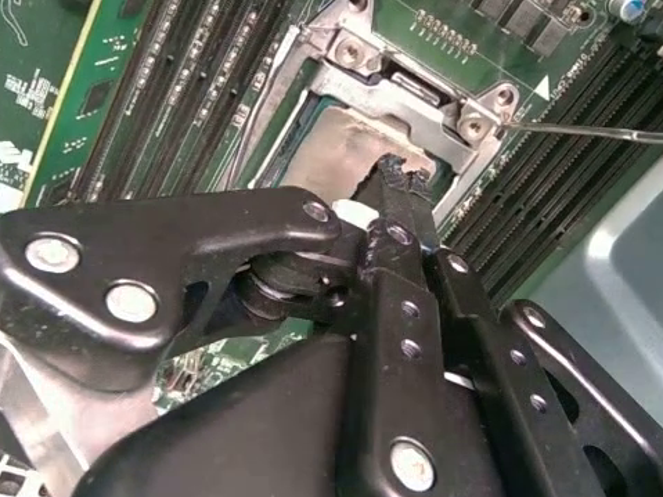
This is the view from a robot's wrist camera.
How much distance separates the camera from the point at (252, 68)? Approx. 16.5 centimetres
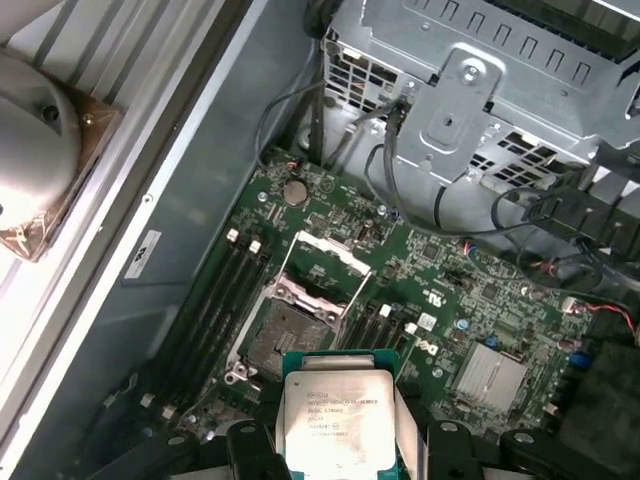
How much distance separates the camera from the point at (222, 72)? Approx. 18.9 centimetres
